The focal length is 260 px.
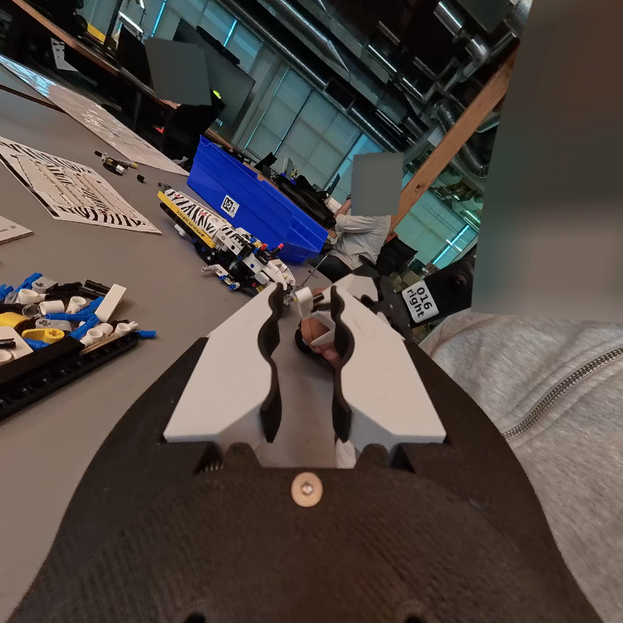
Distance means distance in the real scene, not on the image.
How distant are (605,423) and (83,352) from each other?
31.8 centimetres

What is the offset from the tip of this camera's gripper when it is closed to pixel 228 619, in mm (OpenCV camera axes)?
(-12, 58, -116)

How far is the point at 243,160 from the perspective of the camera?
4.216 meters

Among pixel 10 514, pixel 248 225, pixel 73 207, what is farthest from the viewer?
pixel 248 225

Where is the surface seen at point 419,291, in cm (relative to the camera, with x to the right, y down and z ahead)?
(11.5, -2.2, 28.0)

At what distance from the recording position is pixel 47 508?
0.318ft

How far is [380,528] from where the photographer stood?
4.5 cm

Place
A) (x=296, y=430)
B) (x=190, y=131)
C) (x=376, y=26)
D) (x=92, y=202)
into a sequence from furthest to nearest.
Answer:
(x=376, y=26), (x=190, y=131), (x=92, y=202), (x=296, y=430)

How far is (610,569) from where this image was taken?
0.432ft

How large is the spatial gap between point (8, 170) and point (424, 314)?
41.6 cm

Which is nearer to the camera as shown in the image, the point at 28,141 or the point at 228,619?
the point at 228,619

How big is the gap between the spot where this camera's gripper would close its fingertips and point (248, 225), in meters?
0.431

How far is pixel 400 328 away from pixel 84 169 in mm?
423

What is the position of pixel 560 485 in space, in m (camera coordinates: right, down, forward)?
(0.157, 0.110, 0.165)

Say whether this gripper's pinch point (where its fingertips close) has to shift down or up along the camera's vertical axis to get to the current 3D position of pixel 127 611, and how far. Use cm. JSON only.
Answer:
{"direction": "down", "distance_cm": 5.7}

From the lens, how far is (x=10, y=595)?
79mm

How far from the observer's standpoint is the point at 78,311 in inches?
6.43

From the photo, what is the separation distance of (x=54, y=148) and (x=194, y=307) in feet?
0.966

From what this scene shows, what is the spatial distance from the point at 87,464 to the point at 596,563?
0.255m

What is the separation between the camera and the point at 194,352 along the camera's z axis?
3.44 inches

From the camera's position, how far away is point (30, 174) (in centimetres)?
24.9

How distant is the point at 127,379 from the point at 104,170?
365 mm

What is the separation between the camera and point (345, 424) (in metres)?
0.075

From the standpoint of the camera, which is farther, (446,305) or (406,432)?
(446,305)

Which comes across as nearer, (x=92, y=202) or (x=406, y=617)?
(x=406, y=617)

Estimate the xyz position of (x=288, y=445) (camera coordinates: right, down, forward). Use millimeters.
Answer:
(-17, 98, 191)

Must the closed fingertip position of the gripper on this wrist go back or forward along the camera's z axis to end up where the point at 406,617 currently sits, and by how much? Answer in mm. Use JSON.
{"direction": "back", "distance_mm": 116}
